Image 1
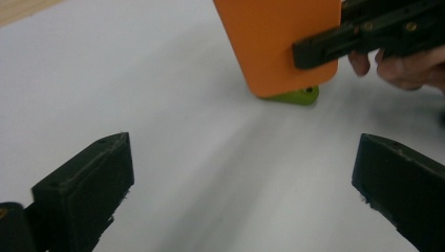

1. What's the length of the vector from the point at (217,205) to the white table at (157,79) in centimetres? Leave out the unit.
14.8
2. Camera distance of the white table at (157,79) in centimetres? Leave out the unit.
25.1
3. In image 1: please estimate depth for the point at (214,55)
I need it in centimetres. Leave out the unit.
28.2
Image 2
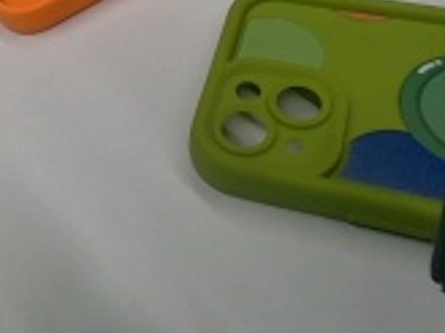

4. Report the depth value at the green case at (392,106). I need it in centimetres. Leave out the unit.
17.6
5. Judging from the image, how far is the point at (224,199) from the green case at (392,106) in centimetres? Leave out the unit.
5.3
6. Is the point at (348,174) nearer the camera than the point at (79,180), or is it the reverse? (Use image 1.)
point at (79,180)
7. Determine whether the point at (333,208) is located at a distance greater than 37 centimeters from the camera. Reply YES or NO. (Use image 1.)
NO
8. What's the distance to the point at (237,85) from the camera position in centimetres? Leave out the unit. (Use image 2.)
17.7
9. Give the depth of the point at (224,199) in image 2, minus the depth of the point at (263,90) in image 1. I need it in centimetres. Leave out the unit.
-3.1
